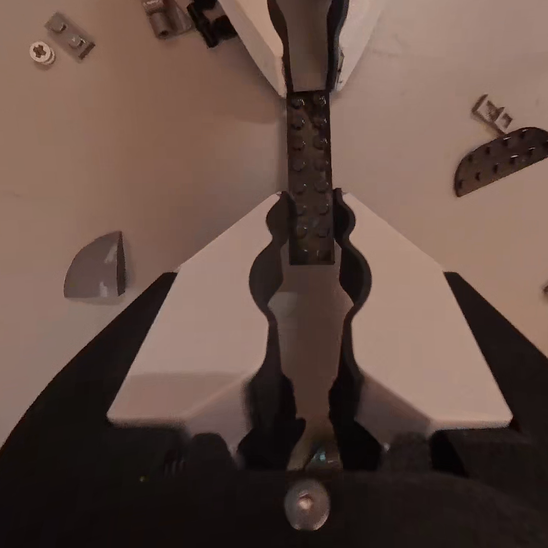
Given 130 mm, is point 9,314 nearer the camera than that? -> no
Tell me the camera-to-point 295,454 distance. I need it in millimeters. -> 178 mm
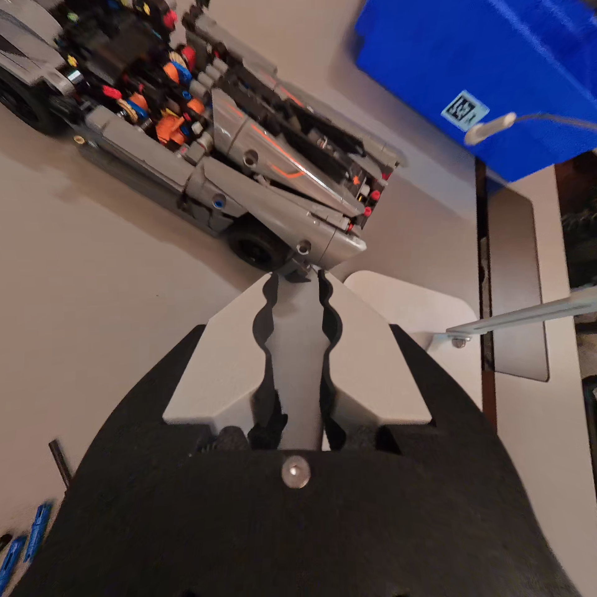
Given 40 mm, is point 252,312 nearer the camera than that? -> no
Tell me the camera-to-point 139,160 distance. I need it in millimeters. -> 142 mm
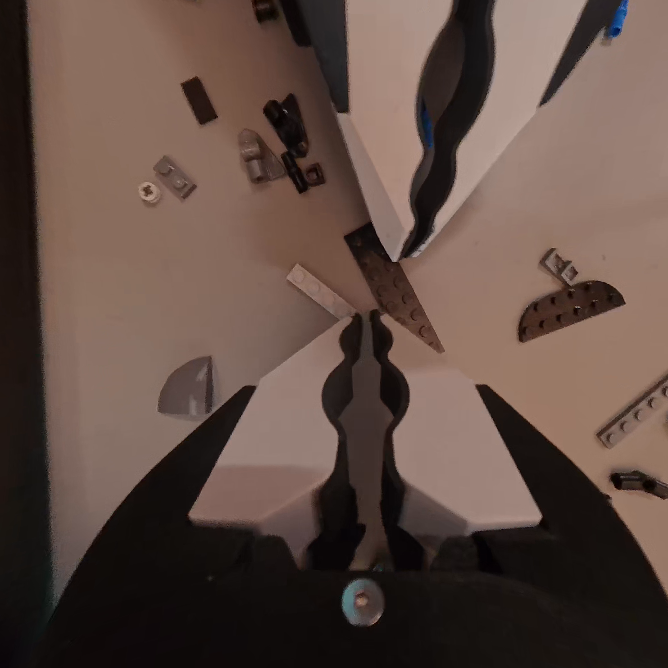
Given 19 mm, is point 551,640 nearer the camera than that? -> no
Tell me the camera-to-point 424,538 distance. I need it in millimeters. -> 69 mm
